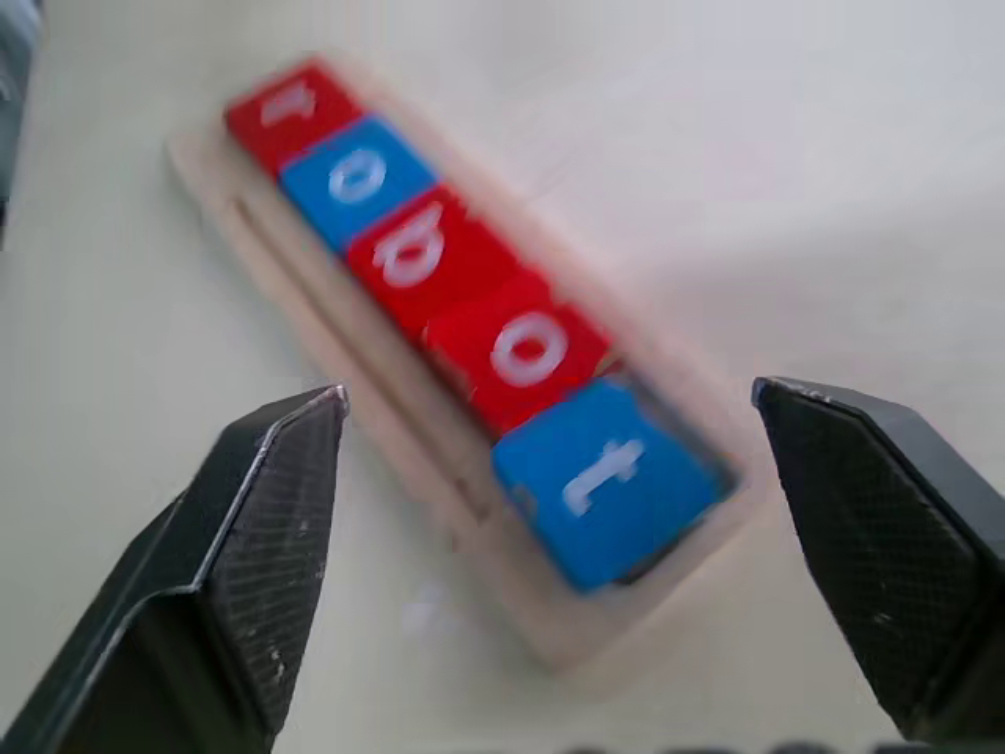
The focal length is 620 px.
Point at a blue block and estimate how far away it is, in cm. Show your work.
Position in the image: (602, 483)
Opposite edges: (557, 404), (657, 551)
Size in pixels = sqrt((657 - 557)^2 + (551 - 404)^2) = 178 px
Physical size: about 3.1 cm
Depth = focal length * physical size / size in pixels = 620 * 3.1 / 178 = 10.8 cm
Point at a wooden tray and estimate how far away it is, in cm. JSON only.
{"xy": [416, 423], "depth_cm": 13.0}
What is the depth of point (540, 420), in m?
0.115
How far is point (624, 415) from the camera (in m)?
0.114
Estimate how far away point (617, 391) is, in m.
0.117
